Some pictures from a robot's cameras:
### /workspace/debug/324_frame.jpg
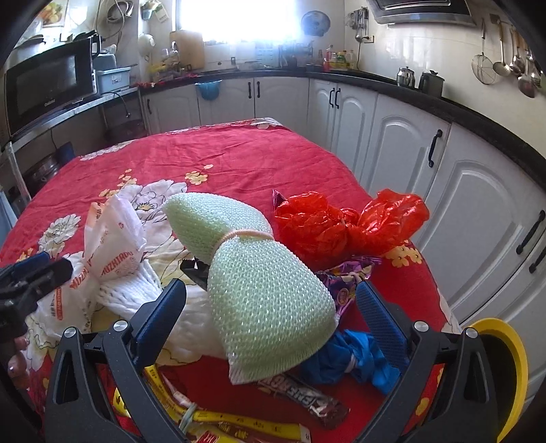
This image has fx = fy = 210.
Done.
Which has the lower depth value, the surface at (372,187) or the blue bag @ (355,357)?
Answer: The blue bag @ (355,357)
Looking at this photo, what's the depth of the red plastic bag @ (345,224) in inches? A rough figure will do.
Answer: 7 inches
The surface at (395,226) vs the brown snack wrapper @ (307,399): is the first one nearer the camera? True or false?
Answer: False
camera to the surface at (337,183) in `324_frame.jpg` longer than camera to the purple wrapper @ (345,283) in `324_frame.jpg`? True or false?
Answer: True
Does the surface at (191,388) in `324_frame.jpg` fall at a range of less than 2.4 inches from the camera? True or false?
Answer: False
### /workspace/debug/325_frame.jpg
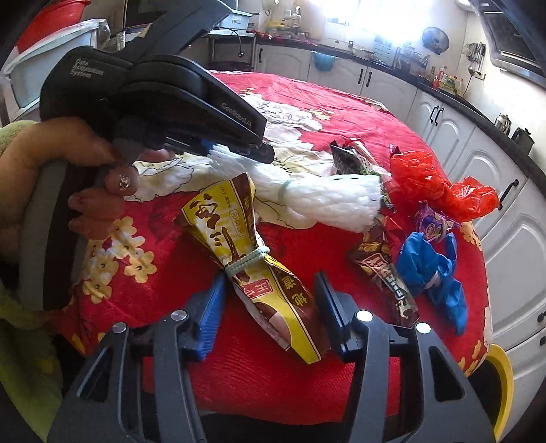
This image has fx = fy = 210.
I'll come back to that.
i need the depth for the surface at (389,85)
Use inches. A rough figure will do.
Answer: 44 inches
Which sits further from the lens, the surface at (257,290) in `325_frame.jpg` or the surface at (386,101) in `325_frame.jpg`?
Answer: The surface at (386,101) in `325_frame.jpg`
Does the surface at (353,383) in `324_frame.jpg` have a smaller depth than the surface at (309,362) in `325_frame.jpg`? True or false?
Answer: False
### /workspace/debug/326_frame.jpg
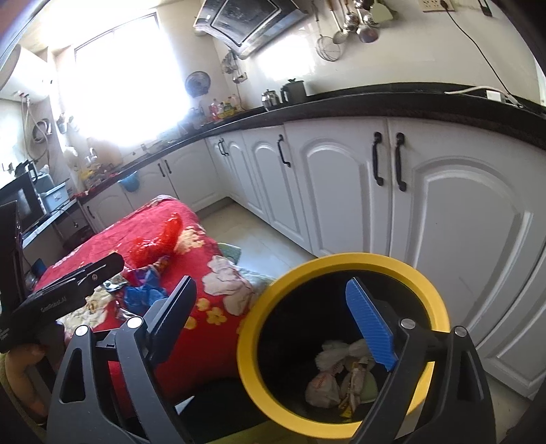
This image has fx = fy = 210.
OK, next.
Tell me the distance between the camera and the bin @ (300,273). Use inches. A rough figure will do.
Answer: 13 inches
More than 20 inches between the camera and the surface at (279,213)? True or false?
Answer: True
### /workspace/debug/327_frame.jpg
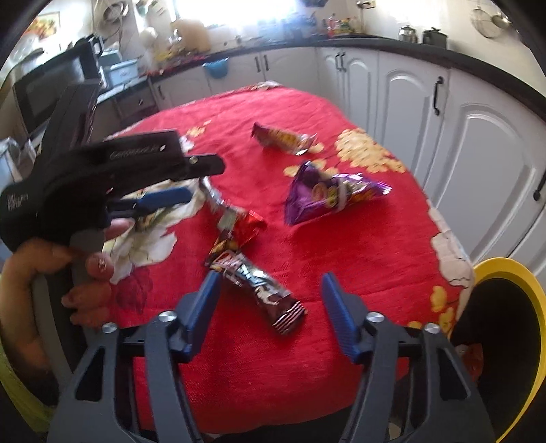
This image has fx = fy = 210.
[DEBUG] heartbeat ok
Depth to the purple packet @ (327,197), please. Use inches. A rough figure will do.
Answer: 6 inches
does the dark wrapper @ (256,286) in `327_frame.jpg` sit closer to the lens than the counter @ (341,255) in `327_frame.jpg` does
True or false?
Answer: True
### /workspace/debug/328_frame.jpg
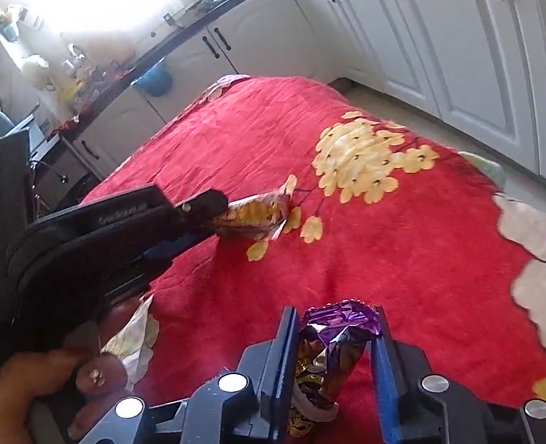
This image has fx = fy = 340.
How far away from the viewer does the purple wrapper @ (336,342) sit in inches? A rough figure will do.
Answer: 4 inches
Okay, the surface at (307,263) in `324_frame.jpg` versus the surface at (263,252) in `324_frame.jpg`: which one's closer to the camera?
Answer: The surface at (263,252) in `324_frame.jpg`
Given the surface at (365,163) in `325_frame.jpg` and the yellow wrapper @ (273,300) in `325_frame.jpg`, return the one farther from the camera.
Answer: The surface at (365,163) in `325_frame.jpg`
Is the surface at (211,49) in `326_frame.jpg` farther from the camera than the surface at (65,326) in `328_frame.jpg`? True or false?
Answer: True
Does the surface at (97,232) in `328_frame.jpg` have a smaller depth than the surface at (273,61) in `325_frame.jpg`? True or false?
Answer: True
